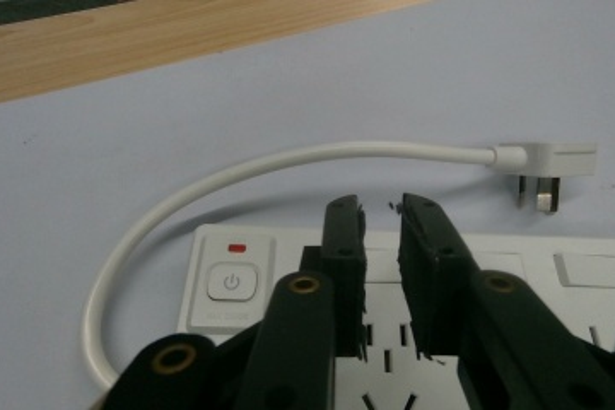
Prompt: Moving the power button toward the plug: up or down, as seen in the picture?
Response: up

Prompt: Please say which way the plug must be moved horizontally for it to be centred in this photo.
Response: left

Prompt: In terms of the image's left and right, which way does the power button go to reach the plug?
Response: right

Prompt: I need to know whether the power button is too wide for fingers that open to 40mm. Is it? (Y/N)
Response: N

